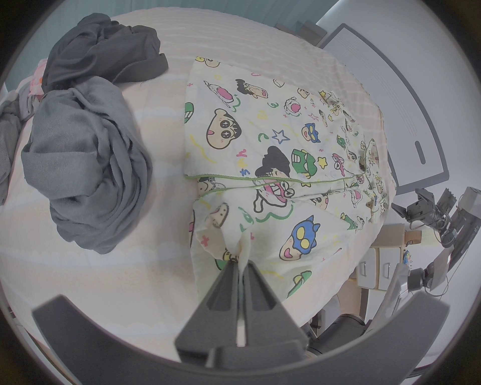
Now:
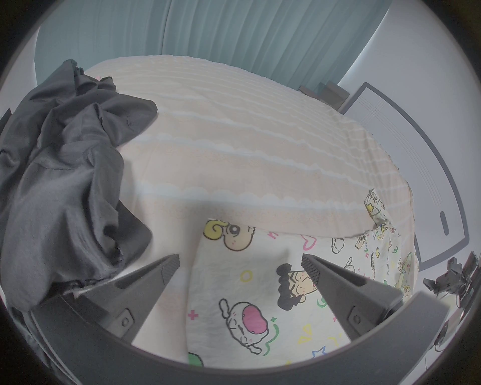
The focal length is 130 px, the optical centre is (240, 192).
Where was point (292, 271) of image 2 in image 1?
[245, 83]
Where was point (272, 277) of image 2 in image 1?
[232, 80]
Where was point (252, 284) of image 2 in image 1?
[220, 78]
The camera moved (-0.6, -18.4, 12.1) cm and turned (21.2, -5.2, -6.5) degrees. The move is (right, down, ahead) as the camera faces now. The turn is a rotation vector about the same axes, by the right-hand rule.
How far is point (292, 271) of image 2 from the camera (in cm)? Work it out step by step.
In image 1: (245, 83)
Lens distortion: too large to triangulate
Depth ~ 11.1 cm
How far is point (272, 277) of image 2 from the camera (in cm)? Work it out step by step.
In image 1: (232, 80)
Lens distortion: too large to triangulate
Depth ~ 10.2 cm
